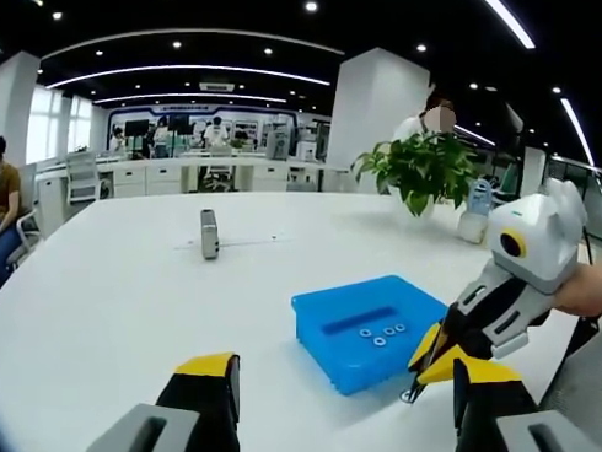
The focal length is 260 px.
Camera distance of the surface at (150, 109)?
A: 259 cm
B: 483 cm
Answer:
B
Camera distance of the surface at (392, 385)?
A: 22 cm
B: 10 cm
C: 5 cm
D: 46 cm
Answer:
A
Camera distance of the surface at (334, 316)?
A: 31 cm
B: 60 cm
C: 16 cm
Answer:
A
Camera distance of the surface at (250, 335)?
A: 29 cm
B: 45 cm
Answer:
A
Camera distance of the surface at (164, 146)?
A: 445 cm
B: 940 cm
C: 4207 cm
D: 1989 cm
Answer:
A
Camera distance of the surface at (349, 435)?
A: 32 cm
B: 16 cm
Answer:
B
